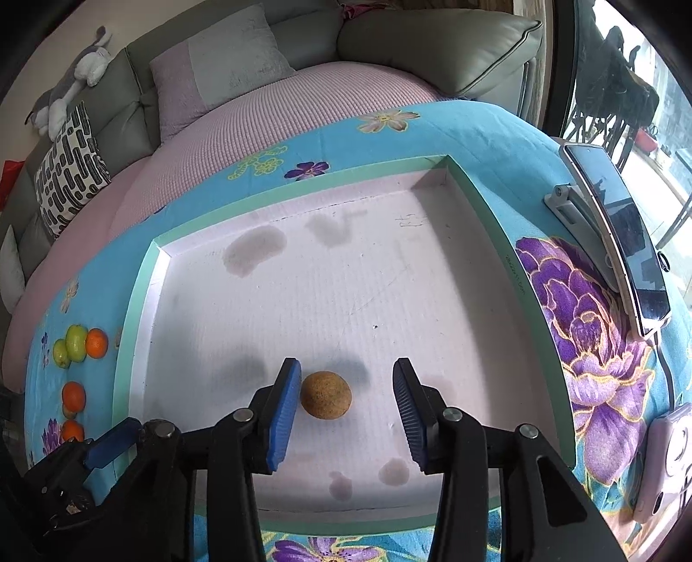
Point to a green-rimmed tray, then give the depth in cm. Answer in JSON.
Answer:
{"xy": [136, 311], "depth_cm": 18.3}

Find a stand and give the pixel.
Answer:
(582, 225)

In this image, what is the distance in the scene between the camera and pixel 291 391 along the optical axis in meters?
0.099

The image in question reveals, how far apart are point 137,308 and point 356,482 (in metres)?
0.223

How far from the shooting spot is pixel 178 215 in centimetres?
27.7

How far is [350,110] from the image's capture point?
0.333m

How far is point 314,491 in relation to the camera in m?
0.118

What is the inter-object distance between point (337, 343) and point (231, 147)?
14.61 inches

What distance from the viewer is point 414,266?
17.1 cm

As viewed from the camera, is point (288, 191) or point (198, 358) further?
point (288, 191)

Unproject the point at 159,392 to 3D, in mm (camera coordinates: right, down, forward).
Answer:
(-149, 76, 165)

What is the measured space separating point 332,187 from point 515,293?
0.156m

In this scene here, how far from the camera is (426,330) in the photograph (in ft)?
0.491

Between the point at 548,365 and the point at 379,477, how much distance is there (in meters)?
0.107

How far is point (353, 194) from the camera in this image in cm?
20.8

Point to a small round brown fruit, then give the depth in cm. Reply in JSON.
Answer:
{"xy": [325, 394], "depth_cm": 12.2}

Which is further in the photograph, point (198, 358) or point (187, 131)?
point (187, 131)

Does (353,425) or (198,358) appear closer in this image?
(353,425)

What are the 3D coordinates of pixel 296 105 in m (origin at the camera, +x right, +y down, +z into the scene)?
(-0.081, -0.326, 0.358)

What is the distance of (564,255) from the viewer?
0.144 m
